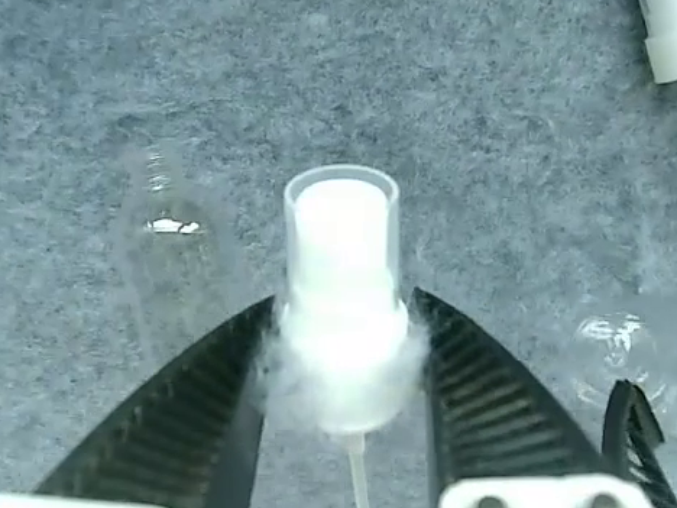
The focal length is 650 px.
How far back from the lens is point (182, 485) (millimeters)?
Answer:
roughly 84 millimeters
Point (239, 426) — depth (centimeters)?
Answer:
roughly 9.9 centimeters
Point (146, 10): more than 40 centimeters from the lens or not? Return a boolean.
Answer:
false
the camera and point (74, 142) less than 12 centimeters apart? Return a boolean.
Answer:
false
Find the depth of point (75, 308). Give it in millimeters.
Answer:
roughly 252 millimeters
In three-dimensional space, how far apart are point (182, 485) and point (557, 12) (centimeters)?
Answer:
roughly 21.5 centimeters
